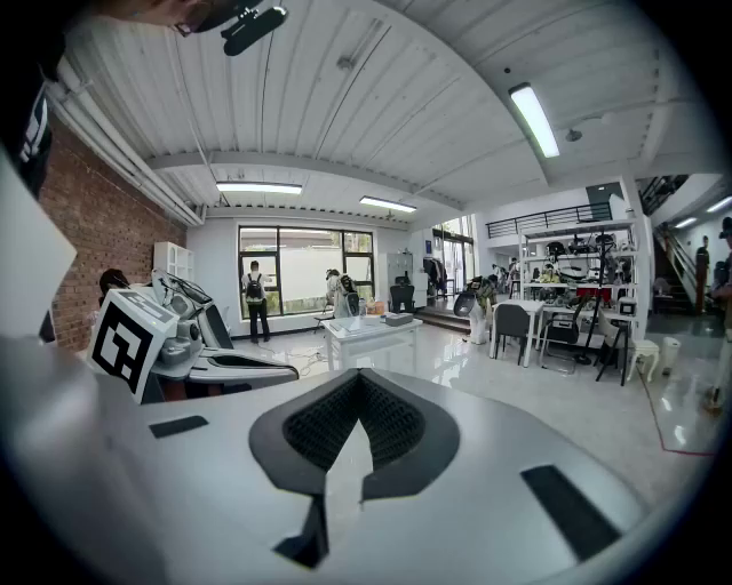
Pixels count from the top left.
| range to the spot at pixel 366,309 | 191 cm. |
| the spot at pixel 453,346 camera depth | 271 cm. |
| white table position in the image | 370,330 |
